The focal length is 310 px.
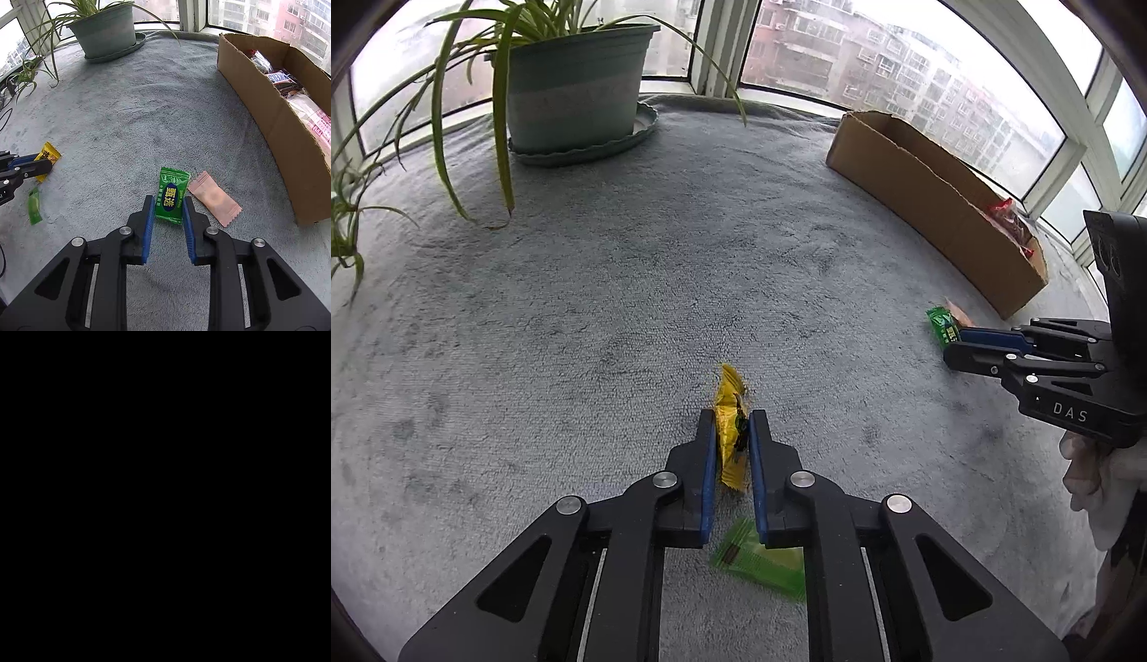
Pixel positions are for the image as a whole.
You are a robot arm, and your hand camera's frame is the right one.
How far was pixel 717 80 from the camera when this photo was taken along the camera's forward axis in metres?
0.28

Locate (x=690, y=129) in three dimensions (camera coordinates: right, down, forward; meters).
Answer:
(-0.044, -0.216, 0.269)

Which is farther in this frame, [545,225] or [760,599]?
[545,225]

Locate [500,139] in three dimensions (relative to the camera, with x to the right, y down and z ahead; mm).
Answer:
(-124, -107, 107)

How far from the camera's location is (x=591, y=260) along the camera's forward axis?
0.16 meters

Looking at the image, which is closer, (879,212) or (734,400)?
(734,400)

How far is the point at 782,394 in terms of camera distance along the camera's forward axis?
0.14 m

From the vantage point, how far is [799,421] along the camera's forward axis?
137 mm

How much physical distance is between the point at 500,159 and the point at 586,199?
2.97 inches

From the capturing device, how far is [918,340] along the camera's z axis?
0.18 metres

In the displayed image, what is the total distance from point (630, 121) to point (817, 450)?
0.29 metres

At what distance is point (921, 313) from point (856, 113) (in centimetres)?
22.3

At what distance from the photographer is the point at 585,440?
0.11m

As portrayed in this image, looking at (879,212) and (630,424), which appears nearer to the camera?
(630,424)

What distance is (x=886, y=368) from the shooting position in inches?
6.40

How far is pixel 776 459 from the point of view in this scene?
0.280 feet

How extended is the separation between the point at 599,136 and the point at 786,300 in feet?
0.67
